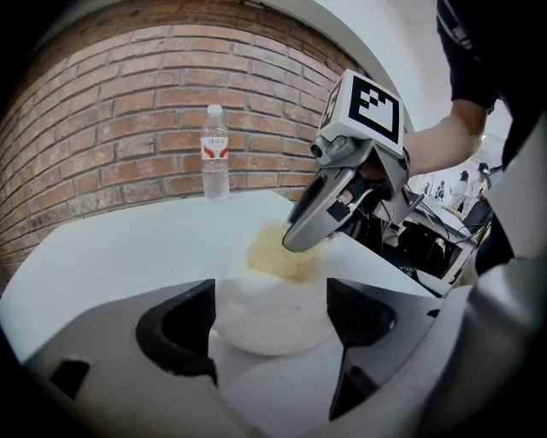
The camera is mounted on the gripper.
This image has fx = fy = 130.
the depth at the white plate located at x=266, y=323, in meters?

Close to 0.088 m.

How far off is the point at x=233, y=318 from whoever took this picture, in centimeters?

Looks like 8.9 cm.

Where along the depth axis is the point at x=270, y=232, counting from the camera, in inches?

Looks like 5.9 in.

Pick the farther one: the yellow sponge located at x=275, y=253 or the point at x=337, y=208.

The yellow sponge located at x=275, y=253.

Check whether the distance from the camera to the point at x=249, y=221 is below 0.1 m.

no

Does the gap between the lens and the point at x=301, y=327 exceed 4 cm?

yes

